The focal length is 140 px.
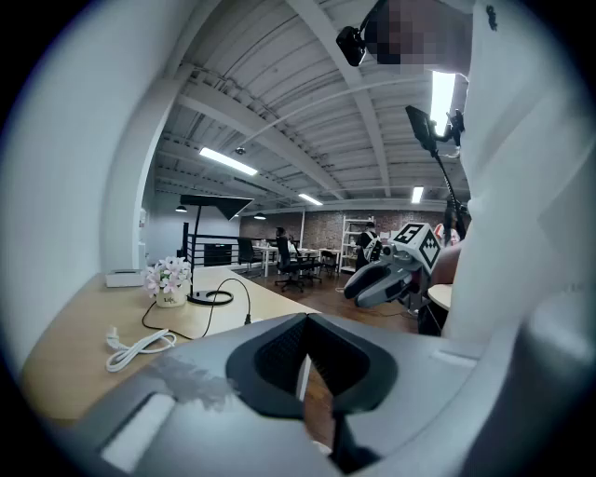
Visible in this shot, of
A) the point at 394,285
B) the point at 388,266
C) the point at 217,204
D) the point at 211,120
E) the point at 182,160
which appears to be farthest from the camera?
the point at 182,160

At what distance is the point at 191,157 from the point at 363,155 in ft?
13.371

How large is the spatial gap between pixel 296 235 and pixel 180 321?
4.437m

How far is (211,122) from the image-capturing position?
1.816m

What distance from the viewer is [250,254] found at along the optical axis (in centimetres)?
316.8

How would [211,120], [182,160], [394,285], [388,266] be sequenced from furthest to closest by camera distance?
[182,160] → [211,120] → [388,266] → [394,285]

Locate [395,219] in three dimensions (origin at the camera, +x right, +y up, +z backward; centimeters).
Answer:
(293.3, 64.7, -384.3)

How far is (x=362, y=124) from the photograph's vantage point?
67.80 inches

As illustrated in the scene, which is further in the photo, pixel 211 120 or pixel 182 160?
pixel 182 160

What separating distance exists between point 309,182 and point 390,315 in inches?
149.22

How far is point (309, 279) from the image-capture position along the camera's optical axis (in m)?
3.539

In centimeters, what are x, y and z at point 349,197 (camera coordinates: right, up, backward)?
(167.9, 144.3, -453.1)

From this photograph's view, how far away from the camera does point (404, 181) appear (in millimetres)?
2953

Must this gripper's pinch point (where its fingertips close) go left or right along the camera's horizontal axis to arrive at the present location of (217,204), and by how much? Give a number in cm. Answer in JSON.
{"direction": "left", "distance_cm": 37.2}

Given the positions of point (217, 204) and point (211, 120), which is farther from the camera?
point (211, 120)

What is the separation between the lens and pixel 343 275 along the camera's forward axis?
4.297 m

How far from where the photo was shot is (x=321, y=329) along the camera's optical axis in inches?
3.40

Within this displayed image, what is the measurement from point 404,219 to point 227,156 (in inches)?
189.87

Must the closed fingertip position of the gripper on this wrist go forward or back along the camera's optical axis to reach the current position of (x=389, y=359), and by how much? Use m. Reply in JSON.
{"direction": "back", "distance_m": 0.067}

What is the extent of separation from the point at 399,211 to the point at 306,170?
3.117 meters

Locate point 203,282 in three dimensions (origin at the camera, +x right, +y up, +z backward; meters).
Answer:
(-0.587, -0.258, -0.736)

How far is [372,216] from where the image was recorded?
13.701 ft

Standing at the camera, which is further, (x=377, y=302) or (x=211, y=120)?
(x=211, y=120)

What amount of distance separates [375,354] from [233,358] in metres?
0.062

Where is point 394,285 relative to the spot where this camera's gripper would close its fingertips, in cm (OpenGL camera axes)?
(14.5, -2.0, -8.8)

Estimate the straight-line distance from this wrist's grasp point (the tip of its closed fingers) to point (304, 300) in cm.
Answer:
243.6

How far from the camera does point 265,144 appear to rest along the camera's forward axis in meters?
2.127
